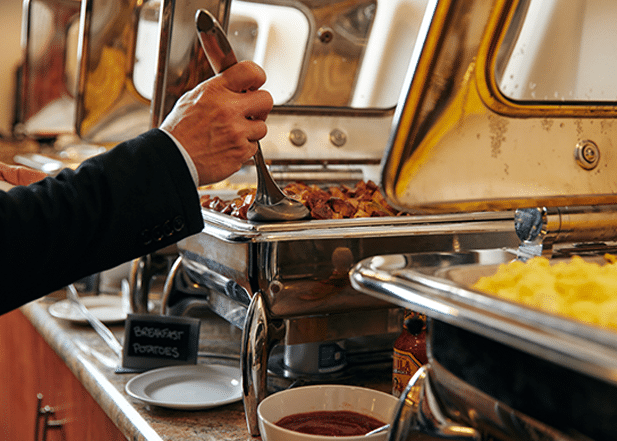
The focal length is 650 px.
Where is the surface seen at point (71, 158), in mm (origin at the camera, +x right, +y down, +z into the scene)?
(-1024, -268, 2812)

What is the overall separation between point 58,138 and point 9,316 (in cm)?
215

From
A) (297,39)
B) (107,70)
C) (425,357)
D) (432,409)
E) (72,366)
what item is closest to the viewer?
(432,409)

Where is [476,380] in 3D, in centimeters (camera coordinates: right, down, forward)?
(13, 12, 50)

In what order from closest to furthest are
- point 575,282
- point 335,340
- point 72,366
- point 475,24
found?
1. point 575,282
2. point 475,24
3. point 335,340
4. point 72,366

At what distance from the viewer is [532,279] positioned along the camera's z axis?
493 mm

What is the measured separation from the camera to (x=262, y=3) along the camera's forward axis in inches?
66.4

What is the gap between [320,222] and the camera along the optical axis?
0.96m

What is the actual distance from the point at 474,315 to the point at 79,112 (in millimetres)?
2121

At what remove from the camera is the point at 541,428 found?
0.45m

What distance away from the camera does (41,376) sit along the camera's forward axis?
5.85 feet

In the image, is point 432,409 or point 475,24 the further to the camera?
point 475,24

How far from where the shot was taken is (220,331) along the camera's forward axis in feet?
5.39

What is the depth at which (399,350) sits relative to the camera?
91 centimetres

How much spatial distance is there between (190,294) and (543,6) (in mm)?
943

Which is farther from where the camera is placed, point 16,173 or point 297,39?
point 297,39

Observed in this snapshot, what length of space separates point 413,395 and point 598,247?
0.34 metres

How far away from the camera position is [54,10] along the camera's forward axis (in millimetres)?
3639

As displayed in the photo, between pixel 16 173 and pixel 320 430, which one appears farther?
pixel 16 173

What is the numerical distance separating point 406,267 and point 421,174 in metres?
0.21

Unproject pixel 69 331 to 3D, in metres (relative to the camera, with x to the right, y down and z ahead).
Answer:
(-0.60, 0.28, 1.63)

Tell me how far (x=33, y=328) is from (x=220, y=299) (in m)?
0.95

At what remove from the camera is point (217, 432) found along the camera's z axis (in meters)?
1.03
